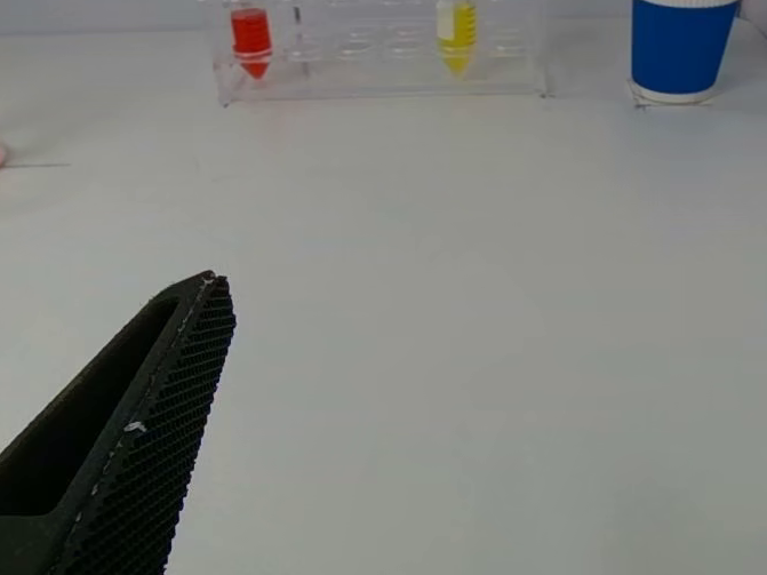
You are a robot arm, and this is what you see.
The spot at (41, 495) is 0.146 m above the table.
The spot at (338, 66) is 0.016 m above the table.
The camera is 0.212 m above the table.
